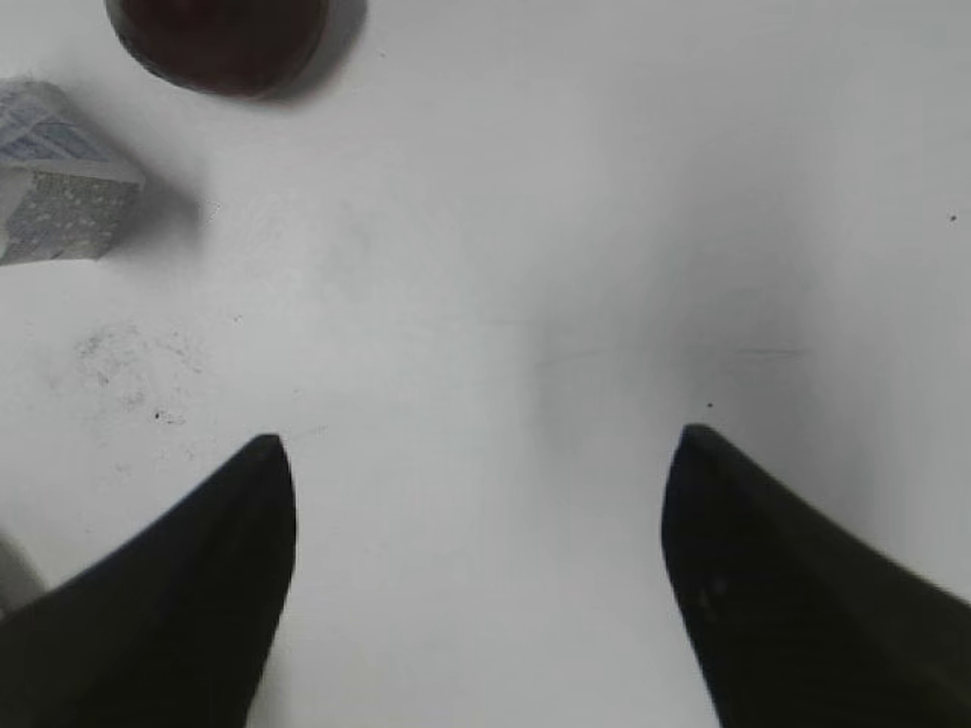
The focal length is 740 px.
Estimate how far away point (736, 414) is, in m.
0.318
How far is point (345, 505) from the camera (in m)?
0.319
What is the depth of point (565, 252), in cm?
30.5
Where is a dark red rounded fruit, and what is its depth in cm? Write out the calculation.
Pixel: (217, 46)
Edge pixels: (128, 48), (314, 48)
Apparent span = 314 − 128 = 186 px
Real span ≈ 6.0 cm
Depth = focal length × real span ÷ apparent span = 740 × 6.0 ÷ 186 = 23.9 cm
